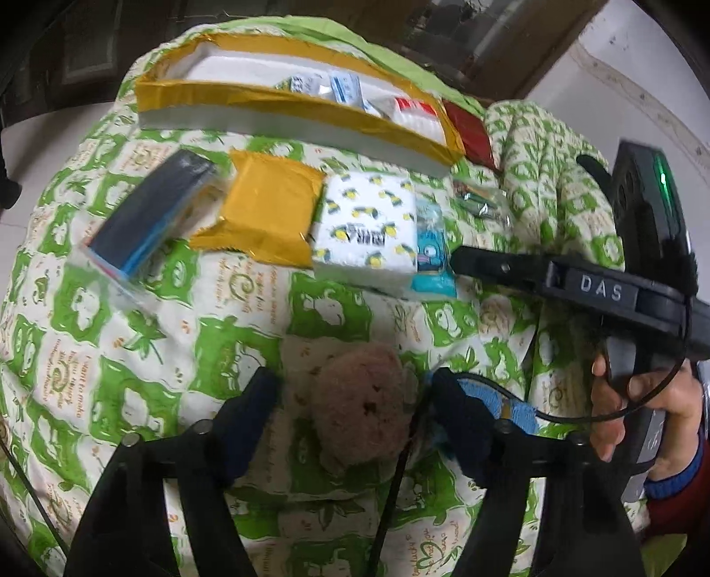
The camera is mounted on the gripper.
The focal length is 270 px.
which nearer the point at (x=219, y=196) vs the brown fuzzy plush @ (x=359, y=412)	The brown fuzzy plush @ (x=359, y=412)
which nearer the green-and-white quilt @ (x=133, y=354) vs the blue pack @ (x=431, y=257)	The green-and-white quilt
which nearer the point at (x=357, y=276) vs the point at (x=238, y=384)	The point at (x=238, y=384)
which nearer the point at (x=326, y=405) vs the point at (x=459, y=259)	The point at (x=326, y=405)
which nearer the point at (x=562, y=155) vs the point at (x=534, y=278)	The point at (x=534, y=278)
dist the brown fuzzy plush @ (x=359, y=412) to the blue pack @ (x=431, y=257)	11.4cm
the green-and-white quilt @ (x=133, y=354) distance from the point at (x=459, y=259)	18.4cm
